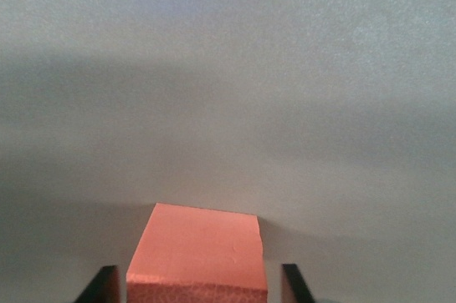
Q: Let me know the depth of the orange block at 197,275.
A: 13.1 cm
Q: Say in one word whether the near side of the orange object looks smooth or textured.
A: Textured
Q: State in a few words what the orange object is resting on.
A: A plain grey surface
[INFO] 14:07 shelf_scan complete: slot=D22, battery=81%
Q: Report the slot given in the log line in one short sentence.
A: The slot is D22.
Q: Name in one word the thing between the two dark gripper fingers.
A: Block
